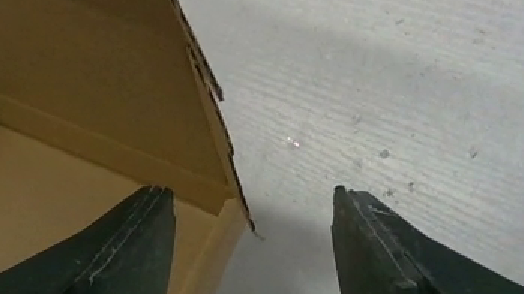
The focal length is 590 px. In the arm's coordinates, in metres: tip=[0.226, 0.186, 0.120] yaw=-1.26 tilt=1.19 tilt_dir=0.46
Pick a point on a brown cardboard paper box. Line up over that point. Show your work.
Brown cardboard paper box: at (80, 102)
Where the gripper would land: (343, 224)
Gap right in the image ~ -0.068 m
Gap up in the image ~ 0.033 m
Image right, in the arm's axes = (cos(yaw), sin(yaw)) = (cos(-1.26), sin(-1.26)) = (0.306, -0.952)
Image up, in the arm's axes = (-sin(yaw), cos(yaw)) = (0.952, 0.306)
Move = gap right * image right + gap up * image up = -0.068 * (0.306, -0.952) + 0.033 * (0.952, 0.306) = (0.011, 0.075) m
Target = tip + move = (0.226, 0.186) + (0.011, 0.075) = (0.237, 0.261) m
Length of the move = sqrt(0.011**2 + 0.075**2) = 0.076 m
Lined up before moving (within 0.02 m)? 0.076 >= 0.02, so no
